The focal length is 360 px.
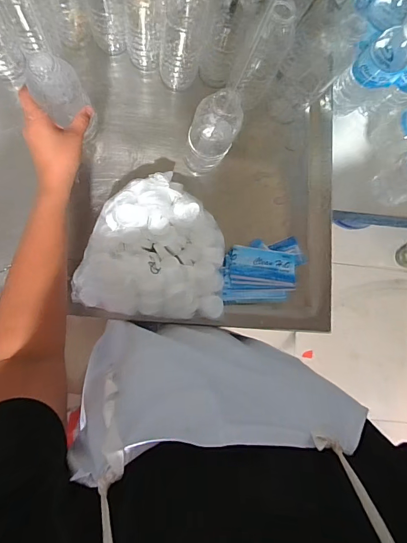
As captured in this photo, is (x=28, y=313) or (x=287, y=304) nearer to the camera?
(x=28, y=313)

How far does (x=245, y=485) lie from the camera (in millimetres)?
302

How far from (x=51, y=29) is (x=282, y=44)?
355 mm

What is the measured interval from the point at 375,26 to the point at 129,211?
0.463 meters

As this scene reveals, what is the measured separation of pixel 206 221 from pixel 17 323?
283mm

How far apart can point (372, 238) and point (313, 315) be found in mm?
1136

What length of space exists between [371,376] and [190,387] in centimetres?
142.2

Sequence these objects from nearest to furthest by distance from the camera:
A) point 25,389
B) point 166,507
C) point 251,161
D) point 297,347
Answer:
point 166,507 < point 25,389 < point 251,161 < point 297,347

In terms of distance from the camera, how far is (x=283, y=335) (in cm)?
148.7

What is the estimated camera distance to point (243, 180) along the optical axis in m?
0.594

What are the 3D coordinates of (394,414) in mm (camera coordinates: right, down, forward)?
(735, 542, 1532)

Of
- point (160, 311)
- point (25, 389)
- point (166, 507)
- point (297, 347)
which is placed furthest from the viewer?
point (297, 347)

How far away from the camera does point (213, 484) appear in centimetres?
29.7

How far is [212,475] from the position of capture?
299mm

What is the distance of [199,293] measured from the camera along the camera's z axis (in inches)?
21.05

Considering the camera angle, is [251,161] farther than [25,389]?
Yes

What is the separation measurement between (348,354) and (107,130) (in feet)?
4.389

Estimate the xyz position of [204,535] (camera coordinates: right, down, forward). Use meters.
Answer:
(0.000, 0.189, 0.287)

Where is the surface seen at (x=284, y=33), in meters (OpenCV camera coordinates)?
(0.099, -0.290, 0.414)

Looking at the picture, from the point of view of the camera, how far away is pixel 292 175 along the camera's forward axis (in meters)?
0.599

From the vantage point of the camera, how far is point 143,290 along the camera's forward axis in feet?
1.669

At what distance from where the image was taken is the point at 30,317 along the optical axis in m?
0.391

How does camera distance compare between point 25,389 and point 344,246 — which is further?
point 344,246
